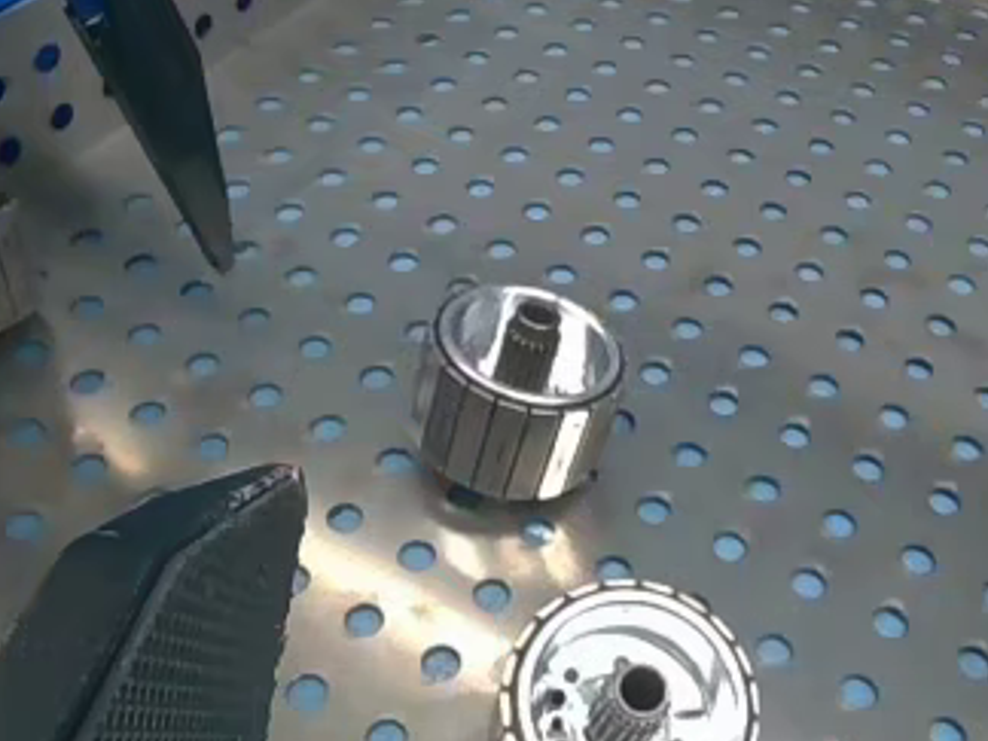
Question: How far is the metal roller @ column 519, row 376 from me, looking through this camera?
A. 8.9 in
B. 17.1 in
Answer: A.

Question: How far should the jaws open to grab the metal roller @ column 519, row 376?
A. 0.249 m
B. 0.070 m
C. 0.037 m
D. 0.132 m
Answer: C.

